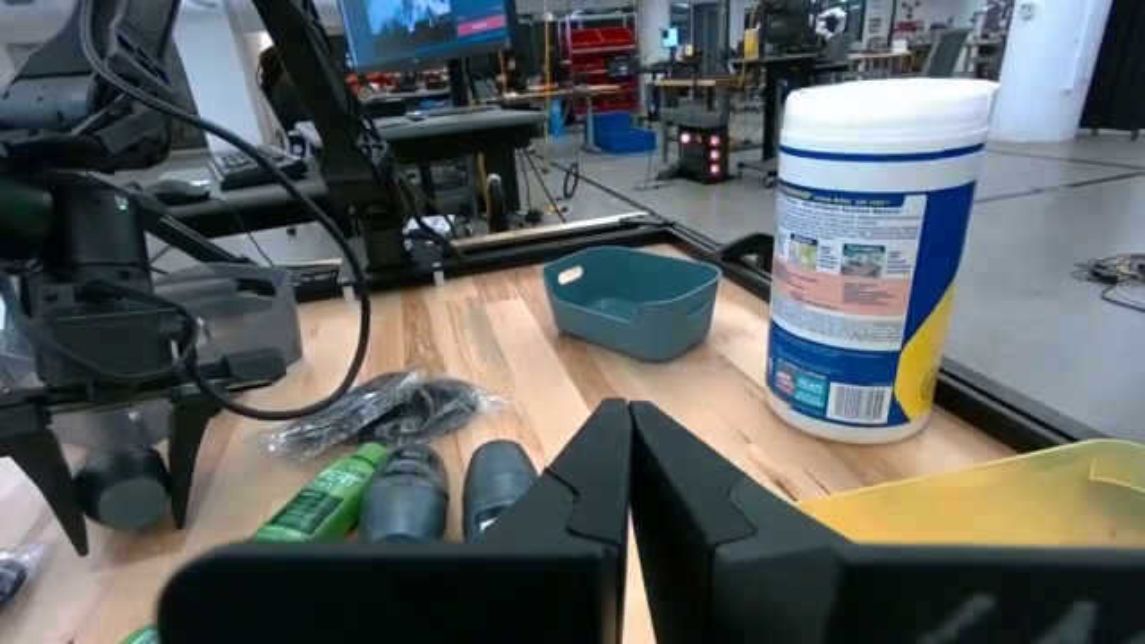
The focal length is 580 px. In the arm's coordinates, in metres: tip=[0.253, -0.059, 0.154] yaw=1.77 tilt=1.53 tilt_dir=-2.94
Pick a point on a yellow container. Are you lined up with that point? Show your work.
Yellow container: at (1056, 498)
Where the gripper would land if lowered straight down: below the image
Error right in the image: about 0.195 m
Error up in the image: about 0.114 m
Image right, in the arm's axes = (cos(yaw), sin(yaw)) = (cos(1.77), sin(1.77)) = (-0.198, 0.980)
Image up, in the arm's axes = (-sin(yaw), cos(yaw)) = (-0.980, -0.198)
Move = error right * image right + error up * image up = 0.195 * (-0.198, 0.980) + 0.114 * (-0.980, -0.198) = (-0.150, 0.169) m
New position = tip + move = (0.253, -0.059) + (-0.150, 0.169) = (0.103, 0.110) m
Length of the move = sqrt((-0.150)^2 + 0.169^2) = 0.226 m
Lined up (within 0.02 m)? 0.226 >= 0.02, so no
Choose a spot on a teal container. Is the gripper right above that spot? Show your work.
Teal container: at (641, 321)
Where the gripper would land if lowered straight down: below the image
Error right in the image: about 0.035 m
Error up in the image: about 0.343 m
Image right, in the arm's axes = (cos(yaw), sin(yaw)) = (cos(1.77), sin(1.77)) = (-0.198, 0.980)
Image up, in the arm's axes = (-sin(yaw), cos(yaw)) = (-0.980, -0.198)
Move = error right * image right + error up * image up = 0.035 * (-0.198, 0.980) + 0.343 * (-0.980, -0.198) = (-0.343, -0.034) m
New position = tip + move = (0.253, -0.059) + (-0.343, -0.034) = (-0.090, -0.093) m
Length of the move = sqrt((-0.343)^2 + (-0.034)^2) = 0.345 m
Lined up (within 0.02 m)? 0.345 >= 0.02, so no
